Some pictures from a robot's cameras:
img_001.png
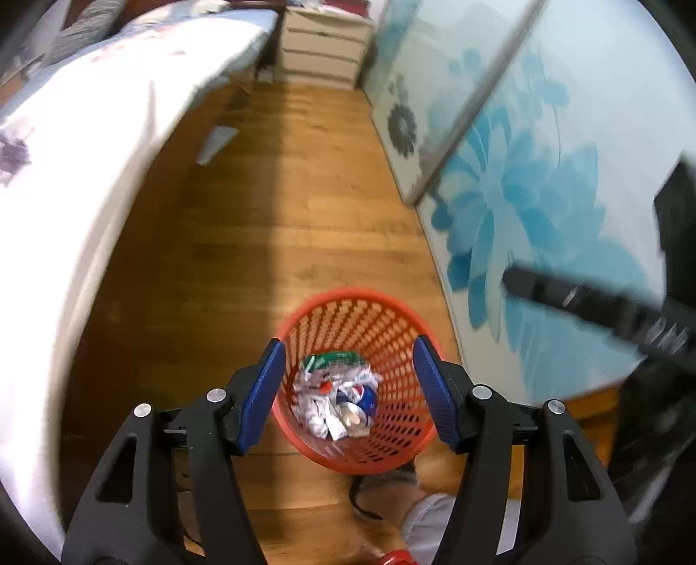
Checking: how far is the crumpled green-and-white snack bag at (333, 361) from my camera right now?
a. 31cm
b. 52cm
b
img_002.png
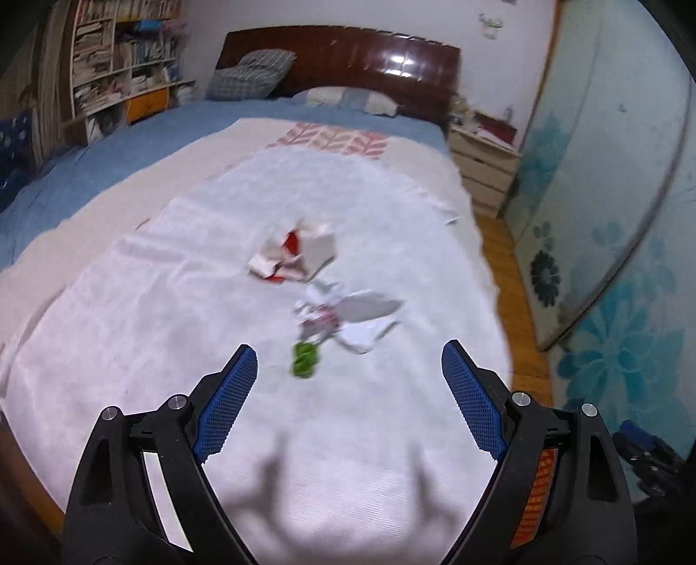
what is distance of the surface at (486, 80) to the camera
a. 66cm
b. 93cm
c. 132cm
c
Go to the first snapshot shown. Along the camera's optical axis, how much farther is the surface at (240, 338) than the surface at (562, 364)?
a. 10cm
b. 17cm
b
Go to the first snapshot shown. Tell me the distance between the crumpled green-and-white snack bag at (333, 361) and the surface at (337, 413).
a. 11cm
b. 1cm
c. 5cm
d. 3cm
a
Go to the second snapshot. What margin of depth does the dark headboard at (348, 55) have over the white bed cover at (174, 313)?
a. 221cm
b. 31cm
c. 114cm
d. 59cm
c
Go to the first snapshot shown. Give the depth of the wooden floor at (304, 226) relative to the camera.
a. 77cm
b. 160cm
a
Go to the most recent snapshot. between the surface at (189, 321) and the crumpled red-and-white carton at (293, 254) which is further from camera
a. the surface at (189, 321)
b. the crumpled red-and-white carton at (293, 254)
b
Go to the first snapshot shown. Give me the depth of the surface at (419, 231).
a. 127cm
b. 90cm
b
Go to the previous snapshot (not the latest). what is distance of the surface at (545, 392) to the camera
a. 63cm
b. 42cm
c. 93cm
b
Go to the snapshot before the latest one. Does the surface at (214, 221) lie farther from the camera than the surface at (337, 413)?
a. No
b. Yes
b
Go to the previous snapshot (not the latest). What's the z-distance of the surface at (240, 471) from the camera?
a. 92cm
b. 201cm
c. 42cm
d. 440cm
c
